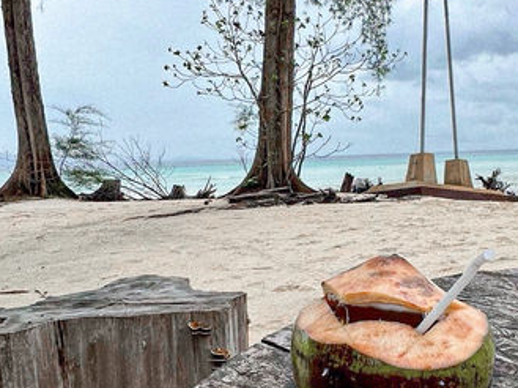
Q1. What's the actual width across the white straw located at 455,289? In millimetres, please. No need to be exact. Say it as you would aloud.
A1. Seven millimetres

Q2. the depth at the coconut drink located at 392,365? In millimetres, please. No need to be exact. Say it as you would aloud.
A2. Five hundred eighty-eight millimetres

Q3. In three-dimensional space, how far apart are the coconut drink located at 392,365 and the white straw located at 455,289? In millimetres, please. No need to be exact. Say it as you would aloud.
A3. Eighty-two millimetres

